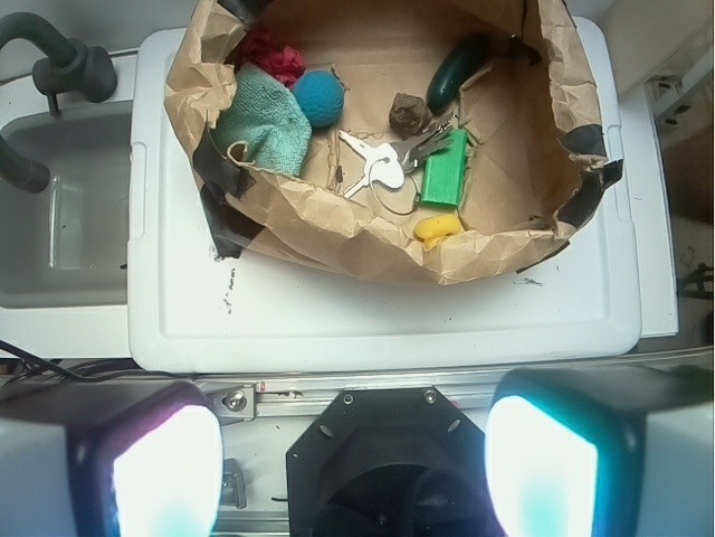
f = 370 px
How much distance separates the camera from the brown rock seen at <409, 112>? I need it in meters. Close to 0.274 m.
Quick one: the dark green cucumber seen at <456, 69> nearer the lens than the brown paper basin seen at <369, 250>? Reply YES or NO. NO
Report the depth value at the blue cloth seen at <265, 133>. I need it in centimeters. 27.4 cm, roughly.
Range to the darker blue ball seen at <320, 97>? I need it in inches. Close to 10.5 in.
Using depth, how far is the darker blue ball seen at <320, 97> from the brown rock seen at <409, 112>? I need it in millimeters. About 68 mm apart.
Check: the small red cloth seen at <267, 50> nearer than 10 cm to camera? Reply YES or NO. NO
